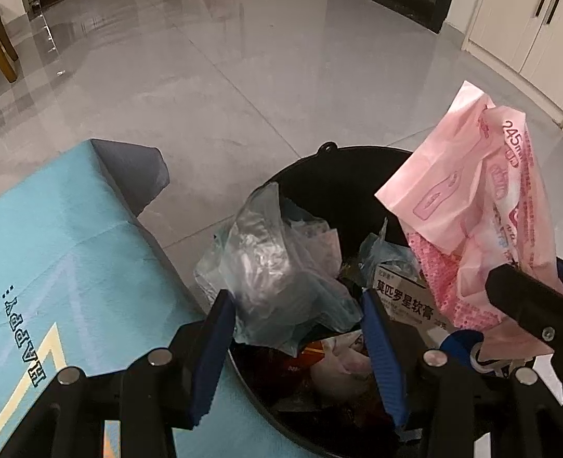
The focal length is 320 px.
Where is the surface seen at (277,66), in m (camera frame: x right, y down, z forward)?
(-0.016, -0.523, 0.938)

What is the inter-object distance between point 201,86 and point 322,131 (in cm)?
40.1

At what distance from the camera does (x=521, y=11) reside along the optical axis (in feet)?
2.633

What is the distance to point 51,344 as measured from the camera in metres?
0.171

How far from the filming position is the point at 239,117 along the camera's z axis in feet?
2.572

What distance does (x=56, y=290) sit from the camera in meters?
0.193

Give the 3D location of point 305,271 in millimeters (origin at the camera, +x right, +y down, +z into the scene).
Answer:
(8, 15, 110)

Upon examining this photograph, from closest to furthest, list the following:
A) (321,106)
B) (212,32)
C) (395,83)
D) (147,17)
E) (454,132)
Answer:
(454,132) < (321,106) < (395,83) < (212,32) < (147,17)

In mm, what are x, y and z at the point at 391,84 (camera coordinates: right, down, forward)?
(356, -472, 924)

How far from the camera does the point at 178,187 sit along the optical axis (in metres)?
0.656

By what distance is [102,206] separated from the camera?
23.4 cm

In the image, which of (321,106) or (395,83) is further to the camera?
(395,83)

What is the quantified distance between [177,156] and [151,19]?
3.455ft

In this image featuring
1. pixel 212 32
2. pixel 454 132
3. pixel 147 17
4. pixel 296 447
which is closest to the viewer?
pixel 454 132

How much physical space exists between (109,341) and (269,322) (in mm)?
135

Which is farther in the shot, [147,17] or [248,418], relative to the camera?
[147,17]

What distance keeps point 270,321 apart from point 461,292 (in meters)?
0.079

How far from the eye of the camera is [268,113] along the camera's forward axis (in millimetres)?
797

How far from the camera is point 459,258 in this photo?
0.394 ft

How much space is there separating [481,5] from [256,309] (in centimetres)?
160.3

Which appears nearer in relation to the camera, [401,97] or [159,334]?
[159,334]

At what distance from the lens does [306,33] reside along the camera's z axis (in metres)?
1.106

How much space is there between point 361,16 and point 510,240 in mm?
1590
